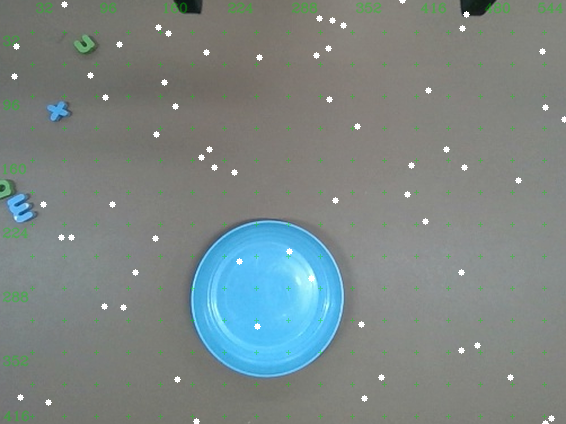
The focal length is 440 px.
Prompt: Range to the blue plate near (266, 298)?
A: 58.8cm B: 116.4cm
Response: A

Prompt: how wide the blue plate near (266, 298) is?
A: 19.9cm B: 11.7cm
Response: A

